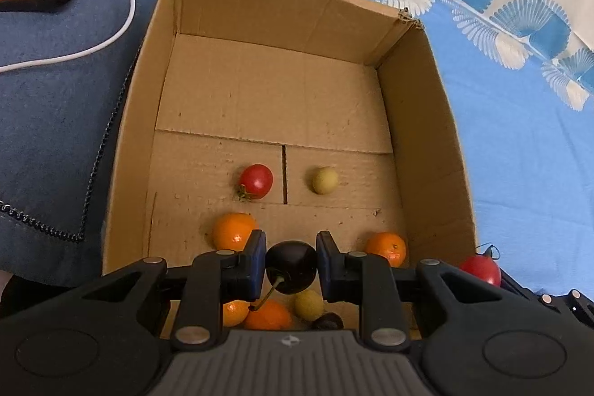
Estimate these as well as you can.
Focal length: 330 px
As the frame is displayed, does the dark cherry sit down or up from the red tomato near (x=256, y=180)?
Down.
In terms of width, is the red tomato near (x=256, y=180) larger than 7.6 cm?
No.
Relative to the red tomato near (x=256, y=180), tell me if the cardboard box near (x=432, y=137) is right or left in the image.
Right.
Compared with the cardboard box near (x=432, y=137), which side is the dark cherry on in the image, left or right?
Left.
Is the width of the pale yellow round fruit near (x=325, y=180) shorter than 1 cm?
No.
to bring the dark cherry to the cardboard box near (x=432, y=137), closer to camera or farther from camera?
Farther.
